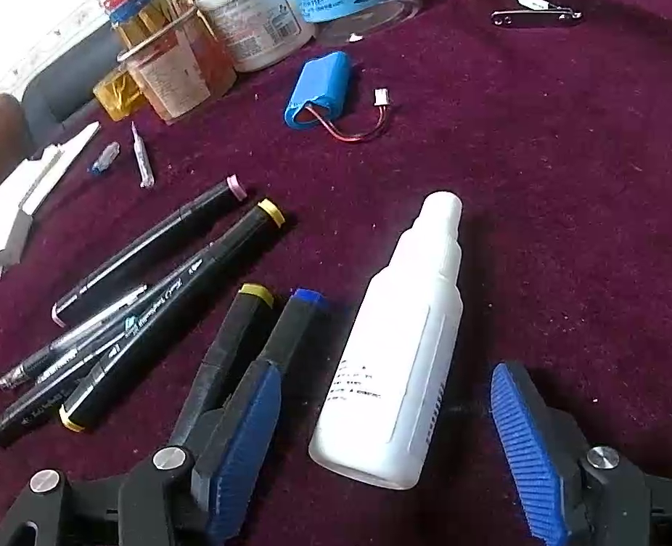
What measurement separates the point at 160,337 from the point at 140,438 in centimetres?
4.7

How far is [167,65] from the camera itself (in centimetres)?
32.8

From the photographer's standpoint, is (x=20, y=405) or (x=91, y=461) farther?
(x=20, y=405)

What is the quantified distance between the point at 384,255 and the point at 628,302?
0.092 meters

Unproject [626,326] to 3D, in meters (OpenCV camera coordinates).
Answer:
(0.087, 0.017, 0.114)

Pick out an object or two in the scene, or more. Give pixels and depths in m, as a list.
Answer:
- white spray bottle (406, 340): 0.115 m
- blue battery pack (330, 91): 0.247 m

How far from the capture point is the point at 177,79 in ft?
1.110

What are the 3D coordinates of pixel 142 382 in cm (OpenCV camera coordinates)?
(-8.9, 5.0, 18.7)

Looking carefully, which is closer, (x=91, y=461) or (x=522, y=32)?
(x=91, y=461)

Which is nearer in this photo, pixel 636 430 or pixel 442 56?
pixel 636 430

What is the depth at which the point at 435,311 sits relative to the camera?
120mm

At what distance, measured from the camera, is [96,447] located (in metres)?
0.174

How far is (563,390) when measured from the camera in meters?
0.112

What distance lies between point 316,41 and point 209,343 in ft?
0.922

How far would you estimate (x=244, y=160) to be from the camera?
0.878 feet

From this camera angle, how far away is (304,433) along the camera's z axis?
0.459ft

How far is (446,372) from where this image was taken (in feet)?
0.391

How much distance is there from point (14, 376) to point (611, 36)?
429mm
